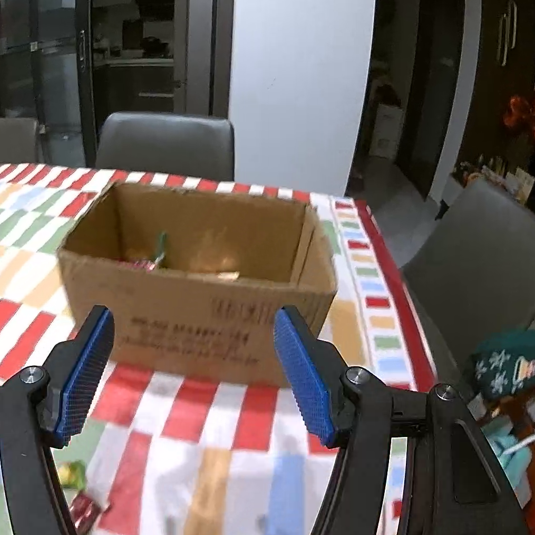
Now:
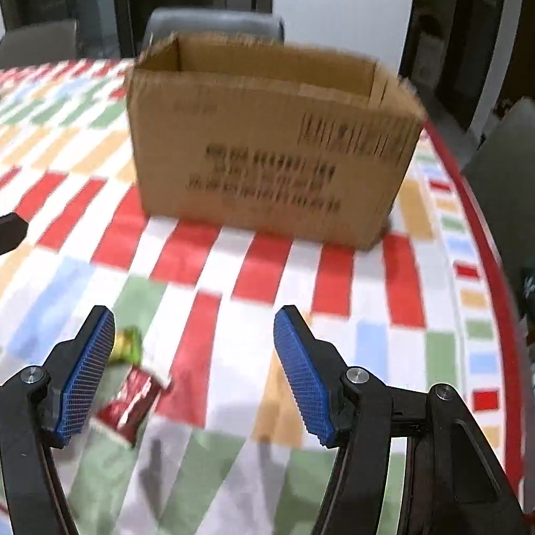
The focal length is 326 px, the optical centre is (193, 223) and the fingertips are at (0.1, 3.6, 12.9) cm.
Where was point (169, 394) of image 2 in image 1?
[108, 514]
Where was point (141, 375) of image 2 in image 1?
[85, 500]
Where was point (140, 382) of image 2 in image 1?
[84, 505]
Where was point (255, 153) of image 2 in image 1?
[175, 325]
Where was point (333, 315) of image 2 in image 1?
[253, 451]
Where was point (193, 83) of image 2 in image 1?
[114, 267]
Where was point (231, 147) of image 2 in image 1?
[153, 320]
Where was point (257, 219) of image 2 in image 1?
[185, 367]
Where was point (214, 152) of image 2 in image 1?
[138, 321]
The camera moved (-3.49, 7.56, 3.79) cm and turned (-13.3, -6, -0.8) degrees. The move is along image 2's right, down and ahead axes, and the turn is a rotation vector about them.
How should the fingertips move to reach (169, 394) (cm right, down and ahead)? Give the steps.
In image 1: (108, 514)
Lens distortion: too large to triangulate
Estimated depth ≈ 20.9 cm
Right of the camera ≈ -1.7 cm
Down from the camera ≈ 12.1 cm
Offset = (right, down, depth) - fingertips = (-1.7, 12.1, 20.9) - (0.1, 3.6, 12.9) = (-1.8, 8.5, 8.0) cm
Would closing now pinch that exact spot? no
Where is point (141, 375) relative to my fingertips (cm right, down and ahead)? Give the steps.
In image 1: (85, 500)
Lens distortion: too large to triangulate
Estimated depth ≈ 20.3 cm
Right of the camera ≈ -3.6 cm
Down from the camera ≈ 10.4 cm
Offset = (right, down, depth) - fingertips = (-3.6, 10.4, 20.3) - (0.1, 3.6, 12.9) = (-3.7, 6.8, 7.4) cm
Would closing now pinch that exact spot? no
